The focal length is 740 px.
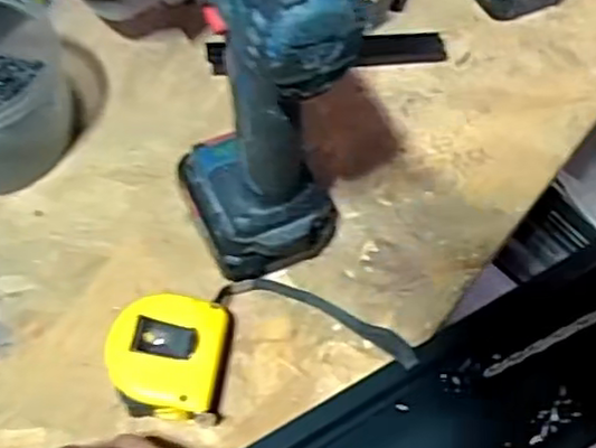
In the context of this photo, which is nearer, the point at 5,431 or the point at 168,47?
the point at 5,431

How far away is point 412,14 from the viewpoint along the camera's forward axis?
59.0 cm

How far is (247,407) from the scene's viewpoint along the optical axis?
0.414 meters

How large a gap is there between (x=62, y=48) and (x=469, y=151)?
0.304 metres

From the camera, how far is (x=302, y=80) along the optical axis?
0.305 meters

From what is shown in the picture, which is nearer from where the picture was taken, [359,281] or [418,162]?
[359,281]

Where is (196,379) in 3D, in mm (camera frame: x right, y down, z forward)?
(-54, 83, 390)

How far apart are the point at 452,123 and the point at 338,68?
244 mm

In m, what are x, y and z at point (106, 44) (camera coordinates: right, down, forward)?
(-0.141, -0.132, 0.545)

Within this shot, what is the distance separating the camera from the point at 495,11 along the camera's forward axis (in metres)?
0.589

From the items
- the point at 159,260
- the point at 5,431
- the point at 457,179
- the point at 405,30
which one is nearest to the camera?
the point at 5,431

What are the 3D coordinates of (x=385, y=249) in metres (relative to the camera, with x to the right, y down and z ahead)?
(0.055, 0.016, 0.475)

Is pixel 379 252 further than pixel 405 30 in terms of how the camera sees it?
No

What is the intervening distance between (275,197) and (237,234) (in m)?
0.032

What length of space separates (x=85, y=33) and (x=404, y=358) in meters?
0.344

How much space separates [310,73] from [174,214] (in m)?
0.199

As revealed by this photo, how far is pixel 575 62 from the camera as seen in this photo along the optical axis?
0.581 meters

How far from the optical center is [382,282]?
0.463 m

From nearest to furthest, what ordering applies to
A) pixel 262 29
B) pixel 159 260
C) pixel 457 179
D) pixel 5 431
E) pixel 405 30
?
1. pixel 262 29
2. pixel 5 431
3. pixel 159 260
4. pixel 457 179
5. pixel 405 30

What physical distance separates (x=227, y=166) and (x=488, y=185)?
188 mm

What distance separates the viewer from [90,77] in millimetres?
532

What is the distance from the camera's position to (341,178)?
1.651 ft

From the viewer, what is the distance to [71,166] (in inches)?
19.33
